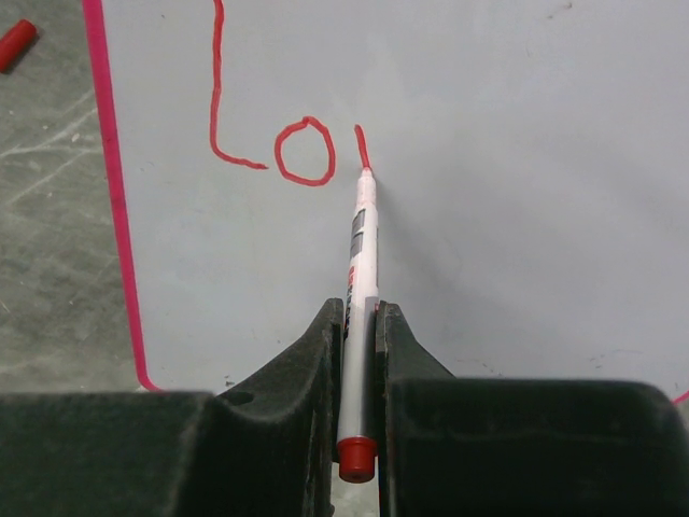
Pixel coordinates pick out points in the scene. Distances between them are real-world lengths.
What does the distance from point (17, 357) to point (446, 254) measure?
28.1 cm

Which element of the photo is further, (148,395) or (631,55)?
(631,55)

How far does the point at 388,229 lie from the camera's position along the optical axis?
0.752ft

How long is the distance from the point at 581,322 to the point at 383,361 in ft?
0.737

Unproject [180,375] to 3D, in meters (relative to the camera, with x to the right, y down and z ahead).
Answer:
(-0.099, 0.071, 0.294)

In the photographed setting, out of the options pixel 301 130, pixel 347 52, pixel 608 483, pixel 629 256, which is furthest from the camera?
pixel 629 256

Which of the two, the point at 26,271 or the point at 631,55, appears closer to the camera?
the point at 631,55

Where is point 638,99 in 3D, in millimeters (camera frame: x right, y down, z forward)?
(126, -68, 188)

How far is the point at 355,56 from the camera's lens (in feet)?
0.570

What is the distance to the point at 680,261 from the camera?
254mm

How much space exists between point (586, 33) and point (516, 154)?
0.054 metres

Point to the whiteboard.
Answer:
(566, 162)

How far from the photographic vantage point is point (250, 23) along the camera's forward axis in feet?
0.542

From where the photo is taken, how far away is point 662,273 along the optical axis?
260 mm

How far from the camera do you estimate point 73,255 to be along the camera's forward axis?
335mm

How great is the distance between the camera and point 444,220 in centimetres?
22.7

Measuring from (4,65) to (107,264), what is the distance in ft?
0.519

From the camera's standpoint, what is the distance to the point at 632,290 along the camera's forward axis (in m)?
0.270

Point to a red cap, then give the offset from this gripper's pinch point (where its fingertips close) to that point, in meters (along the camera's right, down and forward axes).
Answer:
[9,45], offset (-0.242, -0.167, 0.196)

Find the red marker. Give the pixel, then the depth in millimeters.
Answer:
(360, 259), 160 millimeters
